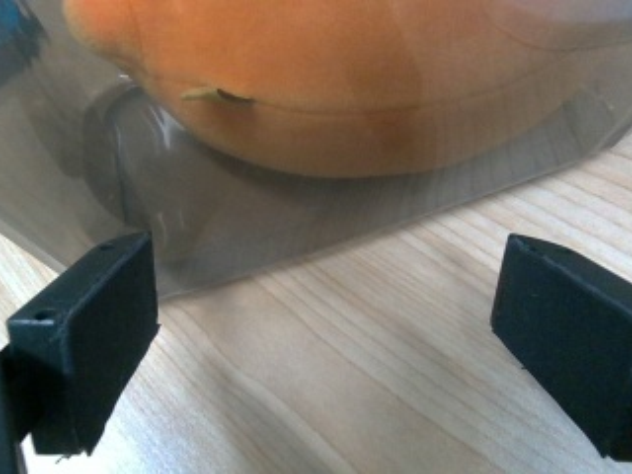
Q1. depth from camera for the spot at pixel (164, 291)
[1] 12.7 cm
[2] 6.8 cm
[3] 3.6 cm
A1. 1

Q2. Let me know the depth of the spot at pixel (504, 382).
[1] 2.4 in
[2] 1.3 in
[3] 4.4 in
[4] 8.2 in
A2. 3

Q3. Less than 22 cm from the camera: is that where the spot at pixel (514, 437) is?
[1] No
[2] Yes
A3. 2

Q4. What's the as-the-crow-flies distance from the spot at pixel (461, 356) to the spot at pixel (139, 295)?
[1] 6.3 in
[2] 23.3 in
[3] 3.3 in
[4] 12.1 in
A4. 3

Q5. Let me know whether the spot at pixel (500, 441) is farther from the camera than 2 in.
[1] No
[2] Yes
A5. 2

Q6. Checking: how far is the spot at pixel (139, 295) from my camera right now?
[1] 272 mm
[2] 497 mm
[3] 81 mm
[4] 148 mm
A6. 3

